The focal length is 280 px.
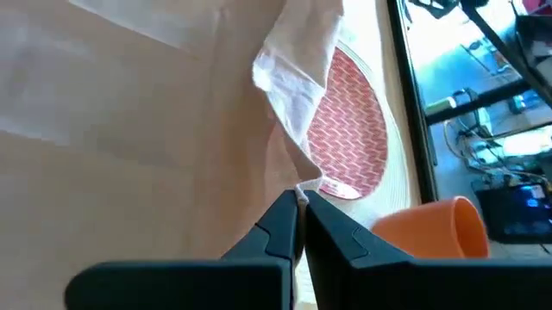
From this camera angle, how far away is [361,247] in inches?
2.49

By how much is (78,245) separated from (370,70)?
0.446 m

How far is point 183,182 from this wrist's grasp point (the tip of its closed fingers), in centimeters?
14.7

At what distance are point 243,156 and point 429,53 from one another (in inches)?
115.06

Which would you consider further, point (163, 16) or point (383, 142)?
point (383, 142)

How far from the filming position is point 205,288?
34 millimetres

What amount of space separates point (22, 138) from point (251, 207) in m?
0.171

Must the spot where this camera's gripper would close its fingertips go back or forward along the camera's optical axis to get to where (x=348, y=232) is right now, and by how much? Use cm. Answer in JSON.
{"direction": "back", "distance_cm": 3.8}

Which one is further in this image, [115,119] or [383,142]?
[383,142]

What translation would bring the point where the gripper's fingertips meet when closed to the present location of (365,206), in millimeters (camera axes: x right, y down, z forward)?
(103, 45, 248)

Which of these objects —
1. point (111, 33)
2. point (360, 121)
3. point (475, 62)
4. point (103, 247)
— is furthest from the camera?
point (475, 62)

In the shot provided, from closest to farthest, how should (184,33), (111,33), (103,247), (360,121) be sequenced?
1. (103,247)
2. (111,33)
3. (184,33)
4. (360,121)

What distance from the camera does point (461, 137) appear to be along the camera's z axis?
257.2 cm

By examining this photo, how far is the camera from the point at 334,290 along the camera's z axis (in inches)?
2.66

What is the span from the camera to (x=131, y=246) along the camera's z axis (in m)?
0.194

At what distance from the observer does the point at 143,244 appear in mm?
199

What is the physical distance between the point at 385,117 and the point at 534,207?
2518mm

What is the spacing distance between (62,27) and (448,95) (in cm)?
299.0

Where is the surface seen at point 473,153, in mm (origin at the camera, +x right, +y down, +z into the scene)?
(1856, -24, 2603)

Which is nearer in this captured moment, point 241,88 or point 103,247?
point 103,247

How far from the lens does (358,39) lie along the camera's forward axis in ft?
1.536

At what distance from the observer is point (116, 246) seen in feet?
0.621

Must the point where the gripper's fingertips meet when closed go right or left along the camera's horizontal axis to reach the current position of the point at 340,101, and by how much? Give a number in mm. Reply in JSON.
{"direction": "right", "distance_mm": 74}

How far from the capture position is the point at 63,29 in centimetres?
20.7

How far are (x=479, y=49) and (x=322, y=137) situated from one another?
341.3 centimetres

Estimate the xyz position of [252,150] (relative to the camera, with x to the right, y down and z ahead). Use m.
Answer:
(-0.024, -0.006, 0.277)

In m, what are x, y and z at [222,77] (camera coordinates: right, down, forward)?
(-0.054, -0.079, 0.278)
